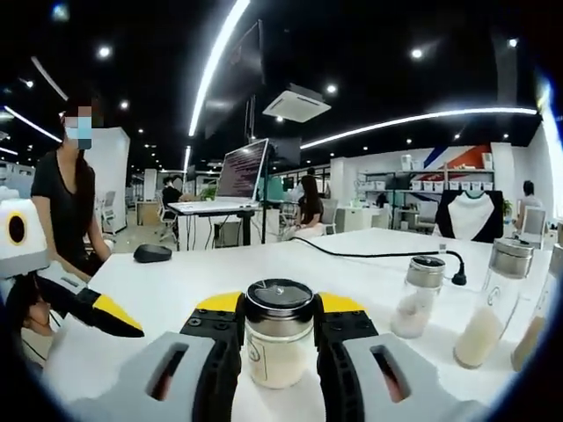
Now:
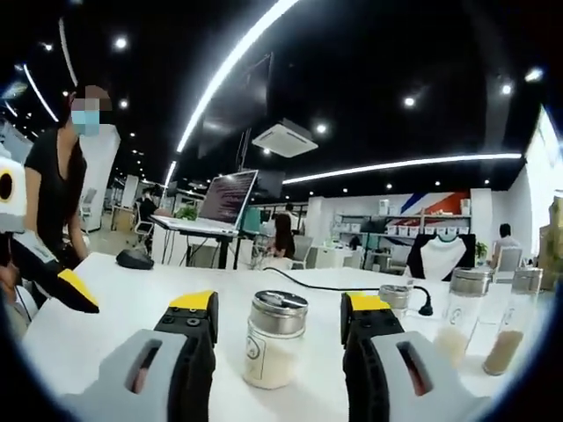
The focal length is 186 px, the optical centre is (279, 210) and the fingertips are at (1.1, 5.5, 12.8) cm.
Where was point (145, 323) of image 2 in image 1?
[171, 325]
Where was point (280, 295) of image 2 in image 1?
[282, 289]
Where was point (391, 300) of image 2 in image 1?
[423, 275]
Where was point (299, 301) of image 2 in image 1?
[302, 294]
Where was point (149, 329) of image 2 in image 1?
[175, 331]
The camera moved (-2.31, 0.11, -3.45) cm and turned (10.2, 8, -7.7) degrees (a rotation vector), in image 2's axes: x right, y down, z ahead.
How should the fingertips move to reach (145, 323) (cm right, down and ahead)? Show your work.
Match in image 1: (171, 325)
Lens distortion: too large to triangulate
Estimated depth ≈ 14.6 cm
Right of the camera ≈ -16.0 cm
Down from the camera ≈ 13.5 cm
Offset = (right, down, depth) - fingertips = (-16.0, 13.5, 14.6) - (1.1, 5.5, 12.8) = (-17.1, 8.0, 1.8) cm
Would closing now pinch that exact spot? no
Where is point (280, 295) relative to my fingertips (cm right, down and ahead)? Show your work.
Match in image 1: (282, 289)
Lens distortion: small
Corrected for the turn = (282, 289) rotated by (-10.2, -8, 7.7) degrees = (241, 331)
Parallax in x = 241 - 280 = -39 px
Pixels from centre = 241 - 279 = -38 px
Depth = (focal length · move right - pixels from centre · move ahead) / parallax = (186 · (-2.31) - (-38) · (-3.45)) / (-39) = (-429.66 - 131.1) / (-39) = -560.76 / (-39) = 14.4 cm
Right of the camera ≈ 0.0 cm
Down from the camera ≈ 7.1 cm
Offset = (right, down, depth) - fingertips = (0.0, 7.1, 14.4) - (1.1, 5.5, 12.8) = (-1.1, 1.6, 1.6) cm
Would closing now pinch that exact spot? no
